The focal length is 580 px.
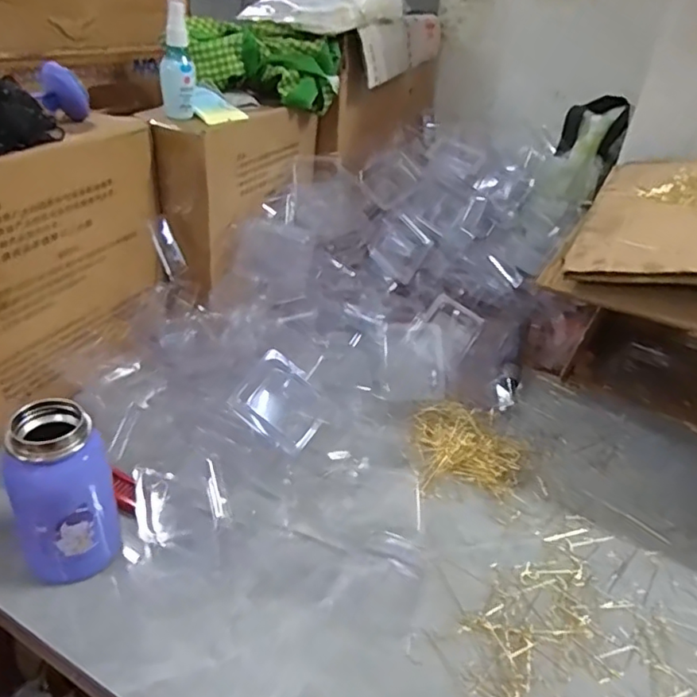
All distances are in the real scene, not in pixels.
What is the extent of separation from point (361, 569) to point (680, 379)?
0.50 meters

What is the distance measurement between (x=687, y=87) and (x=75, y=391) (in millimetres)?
922

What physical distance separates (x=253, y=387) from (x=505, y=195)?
561mm

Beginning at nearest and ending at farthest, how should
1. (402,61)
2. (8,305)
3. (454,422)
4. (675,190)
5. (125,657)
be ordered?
1. (125,657)
2. (8,305)
3. (454,422)
4. (675,190)
5. (402,61)

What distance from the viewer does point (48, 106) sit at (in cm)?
61.0

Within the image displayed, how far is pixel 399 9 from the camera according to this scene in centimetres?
88.5

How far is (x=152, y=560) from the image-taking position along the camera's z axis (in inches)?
19.19

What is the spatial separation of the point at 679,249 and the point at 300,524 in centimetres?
45.0

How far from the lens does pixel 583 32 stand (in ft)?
3.27

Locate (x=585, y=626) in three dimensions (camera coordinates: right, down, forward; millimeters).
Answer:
(192, 226, 481)

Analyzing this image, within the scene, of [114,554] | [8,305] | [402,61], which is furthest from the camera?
[402,61]

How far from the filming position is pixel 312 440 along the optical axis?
2.019 ft

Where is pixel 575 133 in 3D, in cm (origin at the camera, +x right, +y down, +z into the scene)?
(36.3, -34.5, 97.2)

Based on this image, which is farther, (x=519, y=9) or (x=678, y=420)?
(x=519, y=9)

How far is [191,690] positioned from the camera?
400mm

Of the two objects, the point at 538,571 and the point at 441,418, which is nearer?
the point at 538,571

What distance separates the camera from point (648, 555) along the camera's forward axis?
0.56 metres

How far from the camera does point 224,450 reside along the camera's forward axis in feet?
1.93

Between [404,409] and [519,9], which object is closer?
[404,409]

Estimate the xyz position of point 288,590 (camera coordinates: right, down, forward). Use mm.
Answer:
(-50, 200, 476)

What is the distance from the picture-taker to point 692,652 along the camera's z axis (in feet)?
1.56

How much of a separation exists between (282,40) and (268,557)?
652 millimetres

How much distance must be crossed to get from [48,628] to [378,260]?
1.887 ft
